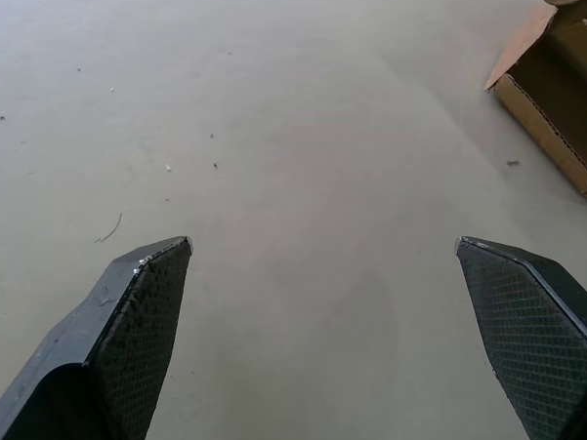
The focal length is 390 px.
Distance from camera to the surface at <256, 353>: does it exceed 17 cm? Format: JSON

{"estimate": false}

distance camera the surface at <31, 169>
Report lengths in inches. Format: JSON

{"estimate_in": 5.0}

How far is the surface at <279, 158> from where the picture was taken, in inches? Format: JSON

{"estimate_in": 5.8}

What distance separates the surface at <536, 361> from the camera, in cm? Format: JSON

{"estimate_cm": 6.9}

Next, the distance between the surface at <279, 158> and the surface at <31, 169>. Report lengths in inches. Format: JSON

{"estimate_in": 3.4}

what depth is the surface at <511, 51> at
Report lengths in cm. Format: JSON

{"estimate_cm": 18.4}

